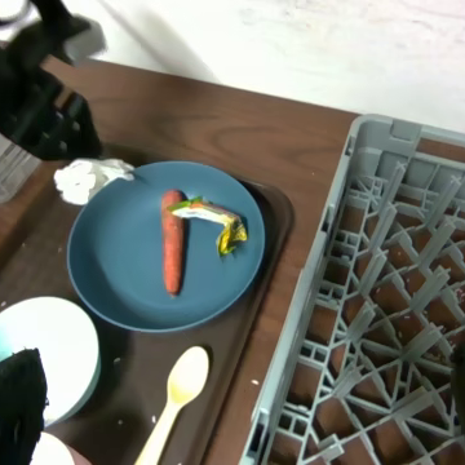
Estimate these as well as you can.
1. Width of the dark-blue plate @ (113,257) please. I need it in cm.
20.4
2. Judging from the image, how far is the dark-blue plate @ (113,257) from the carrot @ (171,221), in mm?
76
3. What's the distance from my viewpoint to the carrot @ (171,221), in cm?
46.1
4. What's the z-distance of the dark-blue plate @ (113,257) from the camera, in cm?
46.4
